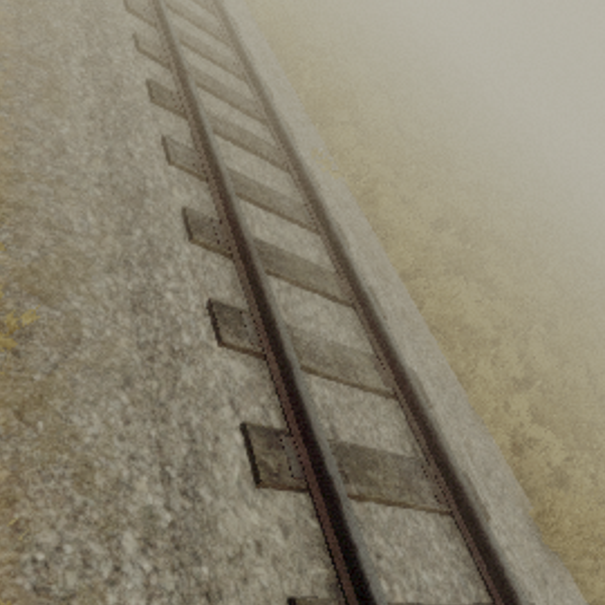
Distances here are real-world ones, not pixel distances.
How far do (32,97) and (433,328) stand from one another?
6.26 metres

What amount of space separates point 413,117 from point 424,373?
12509 millimetres

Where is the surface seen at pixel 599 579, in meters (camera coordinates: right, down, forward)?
(3.16, 2.84, 8.21)

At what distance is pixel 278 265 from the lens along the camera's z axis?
6567 millimetres

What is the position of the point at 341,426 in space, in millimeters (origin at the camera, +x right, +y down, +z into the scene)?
(300, 881, 5626)

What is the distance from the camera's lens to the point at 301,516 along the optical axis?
465 cm

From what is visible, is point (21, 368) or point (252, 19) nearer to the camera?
point (21, 368)

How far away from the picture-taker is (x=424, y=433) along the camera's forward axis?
621 cm

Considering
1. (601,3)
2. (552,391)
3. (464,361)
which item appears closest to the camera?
(464,361)

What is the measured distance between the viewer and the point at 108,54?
741 cm

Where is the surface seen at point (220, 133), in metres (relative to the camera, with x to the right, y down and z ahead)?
(-0.91, -1.92, 7.78)

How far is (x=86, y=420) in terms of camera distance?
4.16 m

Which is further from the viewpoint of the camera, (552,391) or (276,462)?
(552,391)

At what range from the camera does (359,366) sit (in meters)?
6.34

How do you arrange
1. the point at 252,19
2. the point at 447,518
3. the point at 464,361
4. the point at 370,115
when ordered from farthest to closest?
the point at 370,115
the point at 252,19
the point at 464,361
the point at 447,518

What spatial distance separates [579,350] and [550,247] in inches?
292

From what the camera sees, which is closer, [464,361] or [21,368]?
[21,368]

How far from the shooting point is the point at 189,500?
4232 millimetres

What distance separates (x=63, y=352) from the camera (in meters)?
4.36

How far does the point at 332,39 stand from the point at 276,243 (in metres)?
13.5

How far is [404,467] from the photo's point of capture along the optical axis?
5.75m
